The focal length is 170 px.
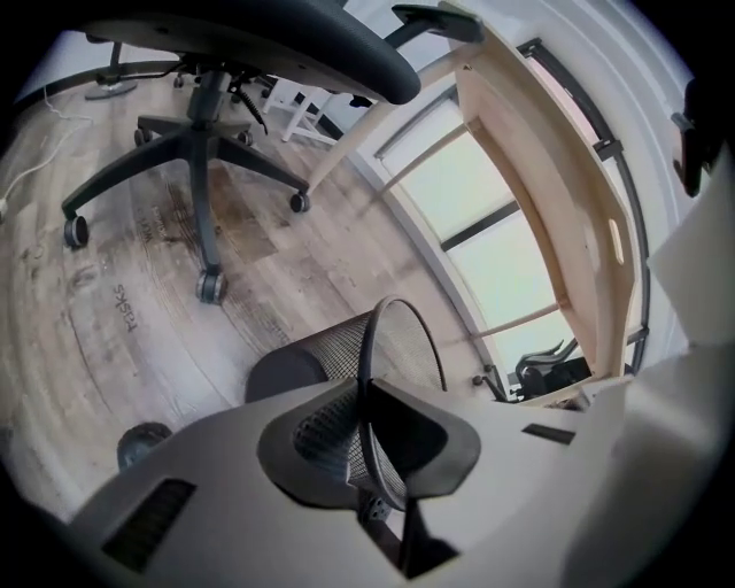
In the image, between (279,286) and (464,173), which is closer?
(279,286)

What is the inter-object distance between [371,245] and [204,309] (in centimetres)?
65.1

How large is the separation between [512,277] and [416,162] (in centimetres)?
112.1

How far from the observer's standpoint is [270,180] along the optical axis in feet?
1.668

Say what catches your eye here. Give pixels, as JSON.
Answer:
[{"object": "office chair", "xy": [206, 149]}]

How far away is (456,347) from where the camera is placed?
37.79 inches

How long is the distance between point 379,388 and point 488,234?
146.3cm

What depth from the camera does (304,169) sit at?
670 millimetres

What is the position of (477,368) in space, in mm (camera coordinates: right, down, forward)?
(821, 534, 1078)

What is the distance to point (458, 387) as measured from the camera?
807mm

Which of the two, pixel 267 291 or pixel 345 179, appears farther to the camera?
pixel 345 179

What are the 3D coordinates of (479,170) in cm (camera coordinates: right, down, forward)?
(81.3, -87.9, 93.6)

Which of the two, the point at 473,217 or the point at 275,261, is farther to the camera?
the point at 473,217

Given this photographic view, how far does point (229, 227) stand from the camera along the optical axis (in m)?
0.362

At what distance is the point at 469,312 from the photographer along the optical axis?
115.3 cm

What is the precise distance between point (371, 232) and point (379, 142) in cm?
88.9

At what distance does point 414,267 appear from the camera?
38.13 inches

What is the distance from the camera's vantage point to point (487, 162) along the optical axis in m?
0.874
